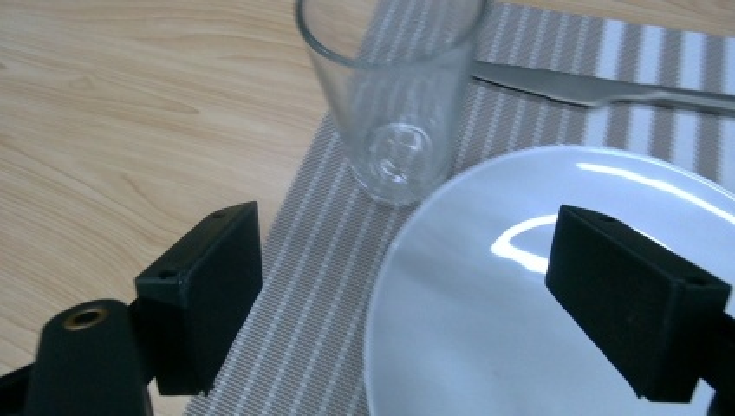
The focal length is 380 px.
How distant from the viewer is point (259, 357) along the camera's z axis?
0.188m

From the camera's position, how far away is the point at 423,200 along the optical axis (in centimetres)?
20.5

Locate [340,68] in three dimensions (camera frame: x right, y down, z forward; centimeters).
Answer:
(-0.8, -4.5, 12.1)

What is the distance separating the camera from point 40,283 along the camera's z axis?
0.718 ft

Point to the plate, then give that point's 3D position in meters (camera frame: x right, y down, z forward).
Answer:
[538, 330], at (0.081, 0.058, 0.177)

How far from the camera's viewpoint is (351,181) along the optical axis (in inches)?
8.70

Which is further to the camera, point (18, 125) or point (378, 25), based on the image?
point (18, 125)

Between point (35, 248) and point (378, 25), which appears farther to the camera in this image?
point (35, 248)

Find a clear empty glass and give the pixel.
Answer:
(394, 96)

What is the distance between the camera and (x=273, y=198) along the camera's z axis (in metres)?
0.223

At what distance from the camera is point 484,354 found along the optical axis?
0.574 feet

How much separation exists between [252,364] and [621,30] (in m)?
0.300

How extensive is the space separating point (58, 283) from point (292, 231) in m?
0.141

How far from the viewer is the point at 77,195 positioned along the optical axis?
24.0cm

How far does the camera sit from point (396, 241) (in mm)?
185

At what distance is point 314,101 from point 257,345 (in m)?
0.152

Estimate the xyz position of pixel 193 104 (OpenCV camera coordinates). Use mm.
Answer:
(-119, -71, 258)

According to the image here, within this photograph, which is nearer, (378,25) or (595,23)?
(378,25)

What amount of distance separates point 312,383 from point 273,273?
0.198 feet

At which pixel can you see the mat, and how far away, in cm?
[302, 286], 20.0 cm

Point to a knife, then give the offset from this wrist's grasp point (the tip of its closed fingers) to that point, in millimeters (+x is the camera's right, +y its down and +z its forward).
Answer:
(598, 85), offset (129, -79, 110)
